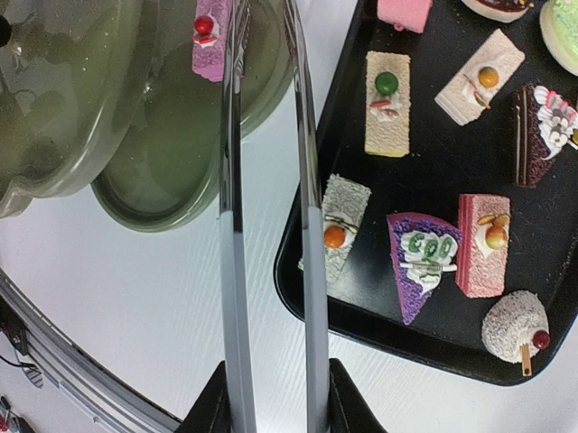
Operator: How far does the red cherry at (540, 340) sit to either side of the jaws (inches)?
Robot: 7.2 in to the right.
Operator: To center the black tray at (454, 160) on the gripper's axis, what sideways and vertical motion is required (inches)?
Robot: 4.9 in to the right, 1.5 in up.
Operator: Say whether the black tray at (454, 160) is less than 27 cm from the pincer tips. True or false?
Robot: True.
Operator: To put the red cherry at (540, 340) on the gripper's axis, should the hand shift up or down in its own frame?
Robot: Down.
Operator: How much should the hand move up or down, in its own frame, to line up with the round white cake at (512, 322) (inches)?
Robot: 2.1 in down.
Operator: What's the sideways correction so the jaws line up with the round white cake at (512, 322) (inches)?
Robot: 6.4 in to the right.
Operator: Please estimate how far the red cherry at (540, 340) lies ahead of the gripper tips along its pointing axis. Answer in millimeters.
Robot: 36 mm.
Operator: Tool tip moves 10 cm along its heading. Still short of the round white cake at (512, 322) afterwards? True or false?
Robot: False.
